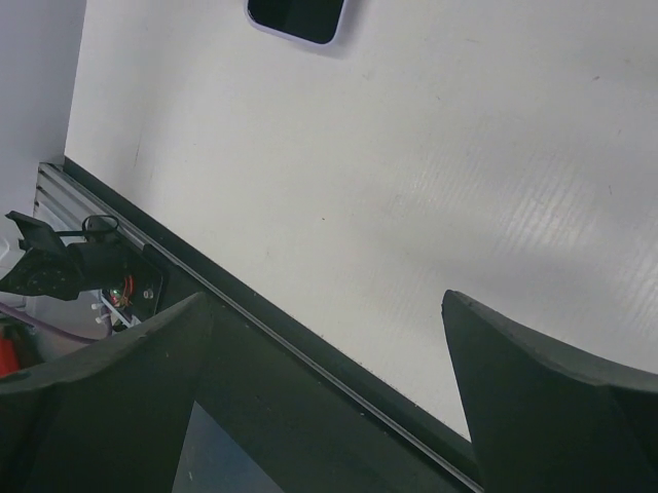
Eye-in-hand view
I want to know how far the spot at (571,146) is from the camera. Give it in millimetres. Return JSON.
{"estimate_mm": 253}
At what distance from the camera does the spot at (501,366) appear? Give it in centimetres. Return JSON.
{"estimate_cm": 10}
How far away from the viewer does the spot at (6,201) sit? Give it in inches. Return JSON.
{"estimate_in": 27}
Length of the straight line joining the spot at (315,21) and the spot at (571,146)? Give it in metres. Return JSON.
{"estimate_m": 0.24}
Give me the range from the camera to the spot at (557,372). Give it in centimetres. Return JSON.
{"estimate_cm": 8}
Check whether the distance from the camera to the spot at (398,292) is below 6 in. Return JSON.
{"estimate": false}
